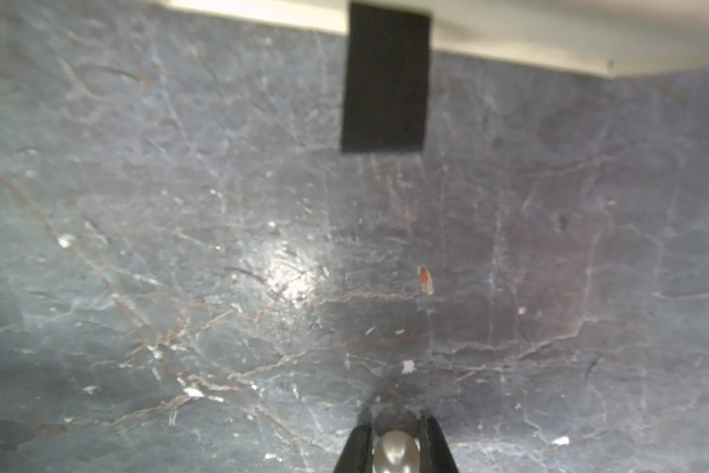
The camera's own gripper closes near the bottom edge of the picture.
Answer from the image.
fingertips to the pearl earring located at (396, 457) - 0.1 in
